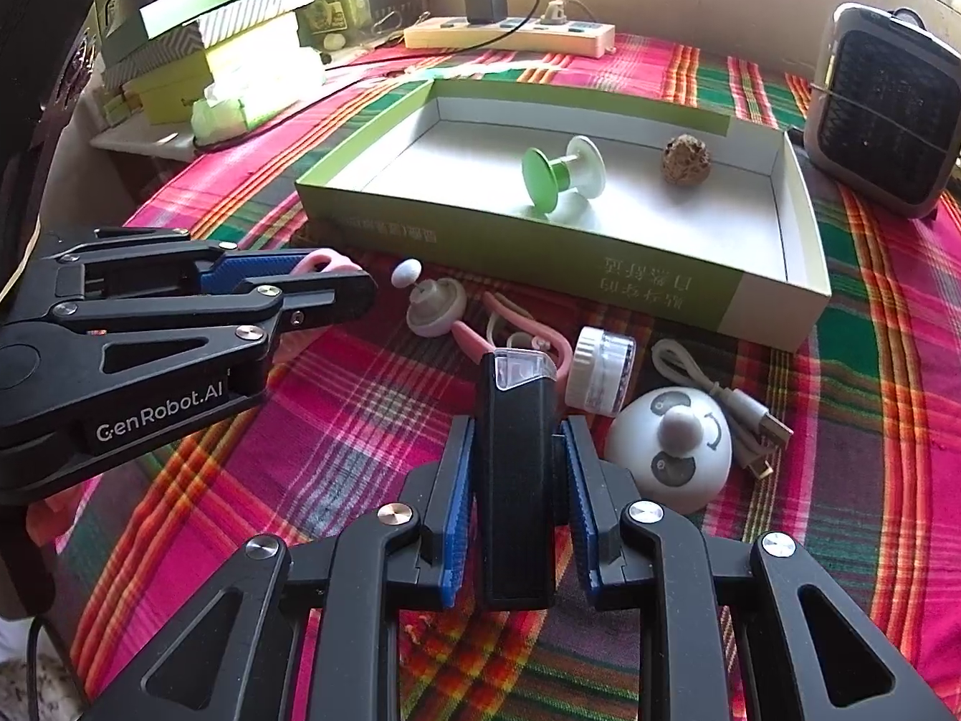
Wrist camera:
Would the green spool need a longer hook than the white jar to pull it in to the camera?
Yes.
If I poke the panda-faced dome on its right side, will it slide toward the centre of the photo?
Yes.
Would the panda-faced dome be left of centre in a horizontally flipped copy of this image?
Yes.
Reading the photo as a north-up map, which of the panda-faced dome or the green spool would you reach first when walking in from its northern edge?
The green spool.
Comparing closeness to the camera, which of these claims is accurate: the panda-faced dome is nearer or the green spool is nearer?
The panda-faced dome is nearer.
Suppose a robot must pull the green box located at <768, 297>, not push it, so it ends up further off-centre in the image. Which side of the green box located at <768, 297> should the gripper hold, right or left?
Right.
